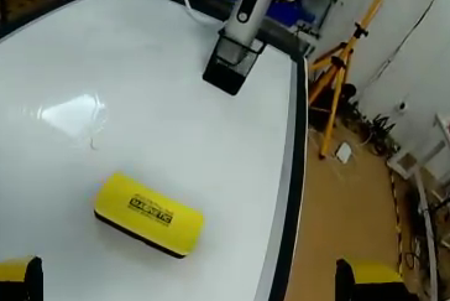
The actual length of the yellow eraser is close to eleven centimetres.
